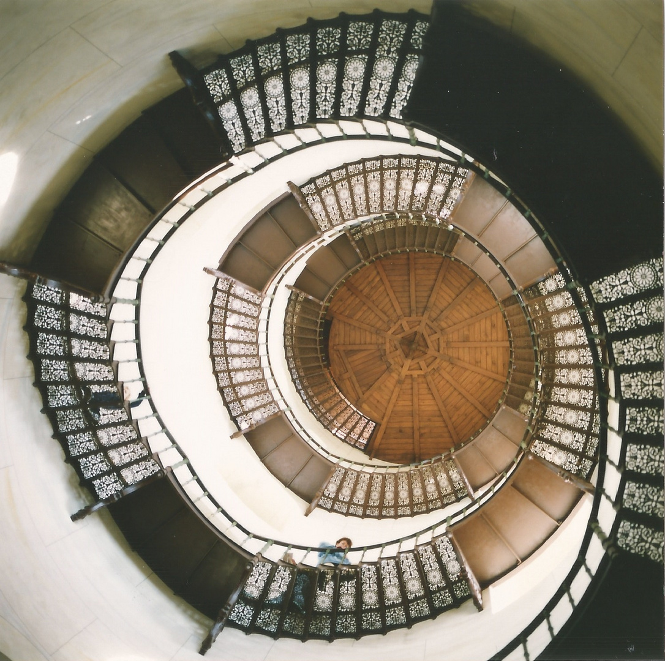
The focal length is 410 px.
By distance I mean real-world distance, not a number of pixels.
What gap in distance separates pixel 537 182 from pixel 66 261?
4463 mm

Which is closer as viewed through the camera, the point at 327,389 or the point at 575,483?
the point at 575,483

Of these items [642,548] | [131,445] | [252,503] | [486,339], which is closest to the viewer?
[642,548]

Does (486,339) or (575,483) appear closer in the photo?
(575,483)

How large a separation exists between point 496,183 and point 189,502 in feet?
18.0

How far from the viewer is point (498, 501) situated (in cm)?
596

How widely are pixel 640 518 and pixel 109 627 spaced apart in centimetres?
603

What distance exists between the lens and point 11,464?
462cm

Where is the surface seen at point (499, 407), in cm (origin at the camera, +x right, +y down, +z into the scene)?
(300, 139, 745)

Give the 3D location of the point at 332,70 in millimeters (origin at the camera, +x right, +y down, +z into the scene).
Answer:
(-3, -2255, 3580)

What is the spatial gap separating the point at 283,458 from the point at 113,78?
6.27 metres

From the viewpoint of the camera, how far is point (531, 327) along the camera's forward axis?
6.12m

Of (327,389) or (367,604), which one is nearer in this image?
(367,604)

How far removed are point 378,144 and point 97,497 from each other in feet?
18.8

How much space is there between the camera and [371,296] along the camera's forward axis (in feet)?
33.1

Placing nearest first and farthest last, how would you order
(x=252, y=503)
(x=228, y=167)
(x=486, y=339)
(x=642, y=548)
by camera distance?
(x=642, y=548) < (x=228, y=167) < (x=252, y=503) < (x=486, y=339)

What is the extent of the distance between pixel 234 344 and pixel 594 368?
5.29 meters

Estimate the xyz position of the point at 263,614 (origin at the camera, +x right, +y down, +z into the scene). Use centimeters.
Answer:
(-96, 396, 577)

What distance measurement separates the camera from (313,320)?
938 cm

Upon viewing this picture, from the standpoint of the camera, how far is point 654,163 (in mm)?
3072

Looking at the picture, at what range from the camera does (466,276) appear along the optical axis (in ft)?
31.6

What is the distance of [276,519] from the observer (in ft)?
23.5

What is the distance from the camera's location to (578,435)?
5.16 m
